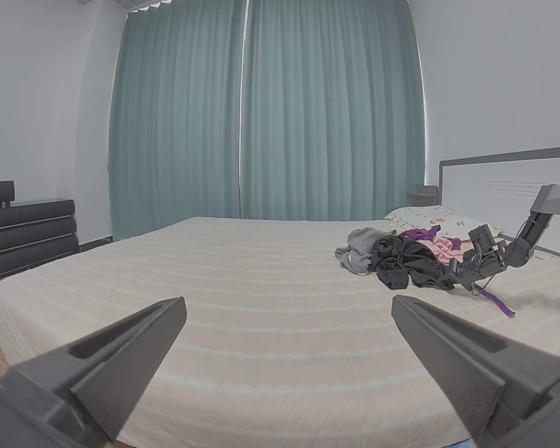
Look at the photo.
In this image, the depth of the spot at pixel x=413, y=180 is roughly 1.8 m.
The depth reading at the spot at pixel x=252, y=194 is 2.0 m.
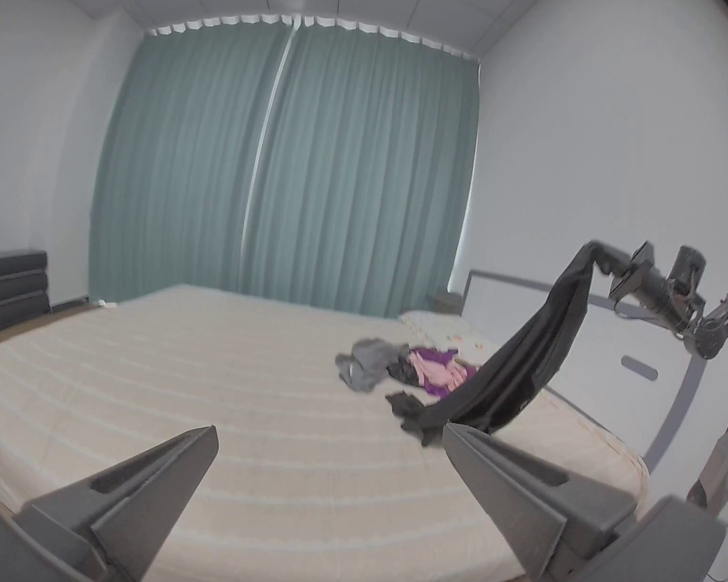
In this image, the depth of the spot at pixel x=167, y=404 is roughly 0.4 m.
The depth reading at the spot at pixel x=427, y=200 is 1.9 m.
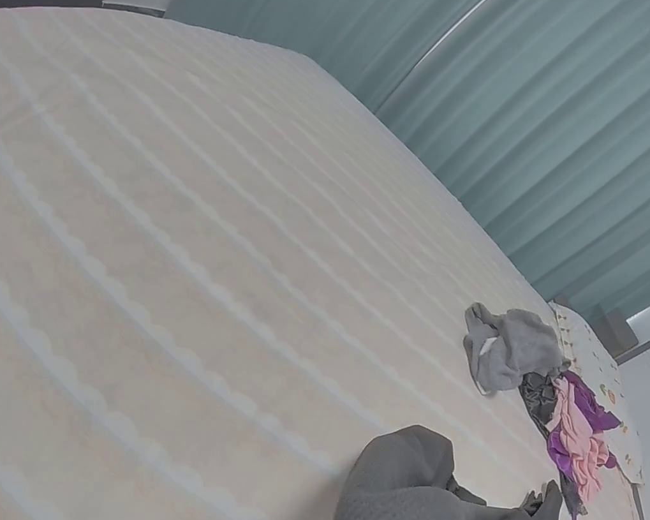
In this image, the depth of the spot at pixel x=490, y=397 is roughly 0.5 m.
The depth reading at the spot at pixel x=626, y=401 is 0.9 m.
